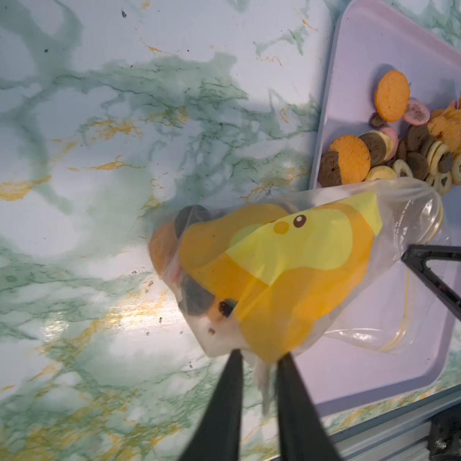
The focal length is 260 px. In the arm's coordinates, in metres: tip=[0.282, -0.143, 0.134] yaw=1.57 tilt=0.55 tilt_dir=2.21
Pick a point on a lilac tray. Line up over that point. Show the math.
Lilac tray: pixel (354, 377)
Going straight down, the gripper lands at: (185, 262)
Error right in the picture ≈ 0.189 m
Error up in the picture ≈ -0.159 m
Picture right, in the arm's axes = (cos(yaw), sin(yaw)) = (cos(1.57), sin(1.57)) = (0.001, 1.000)
Picture up, in the arm's axes = (-sin(yaw), cos(yaw)) = (-1.000, 0.001)
Move = error right × picture right + error up × picture up = 0.189 × (0.001, 1.000) + (-0.159) × (-1.000, 0.001) = (0.159, 0.189) m
New position = tip + move = (0.282, -0.143) + (0.159, 0.189) = (0.441, 0.046) m
Length of the move = √(0.159² + 0.189²) = 0.247 m
Lined up already (within 0.02 m)? 0.247 ≥ 0.02, so no
